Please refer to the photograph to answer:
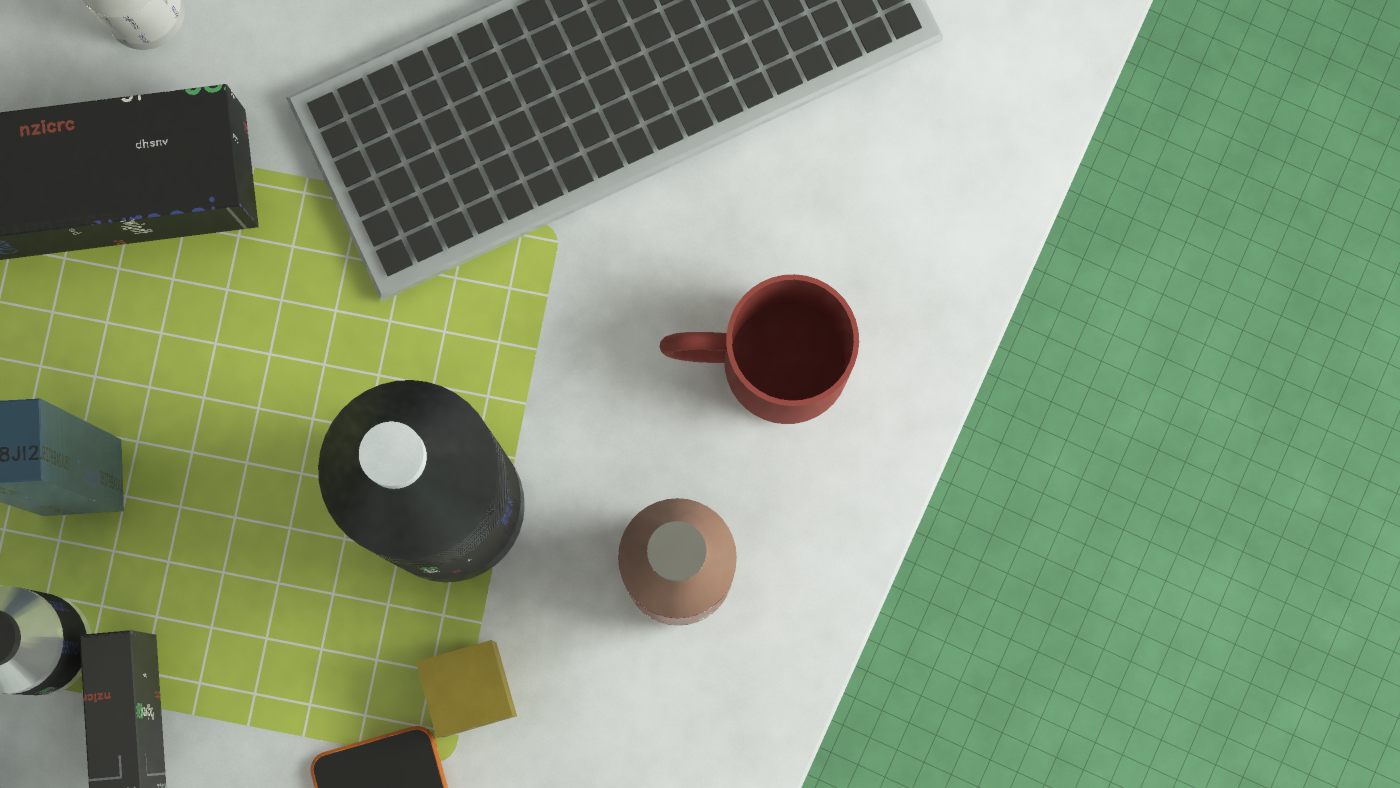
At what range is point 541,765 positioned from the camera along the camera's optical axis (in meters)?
1.62

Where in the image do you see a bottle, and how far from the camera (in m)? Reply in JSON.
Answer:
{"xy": [677, 561], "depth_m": 1.451}

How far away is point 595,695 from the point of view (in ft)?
5.34

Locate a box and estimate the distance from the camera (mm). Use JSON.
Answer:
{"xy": [57, 461], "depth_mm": 1471}

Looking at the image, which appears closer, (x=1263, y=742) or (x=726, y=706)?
(x=726, y=706)

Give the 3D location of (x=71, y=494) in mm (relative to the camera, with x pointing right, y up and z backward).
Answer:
(-332, -53, -1517)

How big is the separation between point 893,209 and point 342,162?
0.32m

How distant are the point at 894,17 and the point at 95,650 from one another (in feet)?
1.89

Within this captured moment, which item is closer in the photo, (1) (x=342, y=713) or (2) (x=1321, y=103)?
(1) (x=342, y=713)

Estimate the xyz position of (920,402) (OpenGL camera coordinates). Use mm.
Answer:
(126, -5, -1648)

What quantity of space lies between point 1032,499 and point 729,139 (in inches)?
29.55

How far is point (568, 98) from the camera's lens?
165.1 centimetres

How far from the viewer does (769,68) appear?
1653 millimetres

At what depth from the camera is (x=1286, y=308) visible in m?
2.35

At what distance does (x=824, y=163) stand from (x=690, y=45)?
0.10 meters

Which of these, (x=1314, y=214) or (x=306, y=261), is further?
(x=1314, y=214)

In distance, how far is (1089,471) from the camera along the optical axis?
2.33 metres

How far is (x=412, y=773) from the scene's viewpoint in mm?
1615

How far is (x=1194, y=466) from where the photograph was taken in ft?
7.66
